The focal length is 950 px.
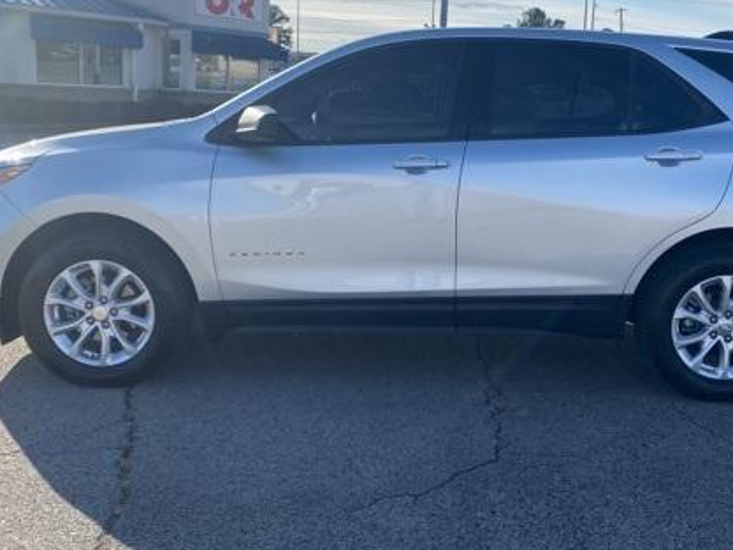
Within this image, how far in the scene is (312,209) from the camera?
15.6 feet

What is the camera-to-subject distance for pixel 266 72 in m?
42.0

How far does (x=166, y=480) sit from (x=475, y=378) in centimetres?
190

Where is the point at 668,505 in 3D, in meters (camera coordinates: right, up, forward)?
(1.19, -0.91, 3.74)

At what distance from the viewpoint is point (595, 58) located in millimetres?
4878

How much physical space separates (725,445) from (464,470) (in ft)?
4.15

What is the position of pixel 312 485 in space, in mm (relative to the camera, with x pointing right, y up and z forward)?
(-217, -849, 3922)

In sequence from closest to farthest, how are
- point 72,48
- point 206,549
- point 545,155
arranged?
point 206,549
point 545,155
point 72,48

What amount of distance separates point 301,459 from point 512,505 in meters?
0.96

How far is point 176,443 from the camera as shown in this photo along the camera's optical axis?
4342 millimetres

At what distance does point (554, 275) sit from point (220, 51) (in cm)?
3297

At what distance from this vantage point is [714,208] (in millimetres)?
4660

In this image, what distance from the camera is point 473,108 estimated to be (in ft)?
15.8

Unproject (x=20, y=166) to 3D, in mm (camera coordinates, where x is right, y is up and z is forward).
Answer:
(-1753, 557, 4942)

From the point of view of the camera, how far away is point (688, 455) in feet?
13.8

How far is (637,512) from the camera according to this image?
3681mm

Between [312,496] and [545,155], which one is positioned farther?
[545,155]

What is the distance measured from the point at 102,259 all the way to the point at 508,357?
2350 millimetres

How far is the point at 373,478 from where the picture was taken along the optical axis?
3977 millimetres

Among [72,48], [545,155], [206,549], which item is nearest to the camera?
[206,549]

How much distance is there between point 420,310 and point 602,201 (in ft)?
3.49

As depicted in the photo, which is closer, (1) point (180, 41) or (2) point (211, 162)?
(2) point (211, 162)
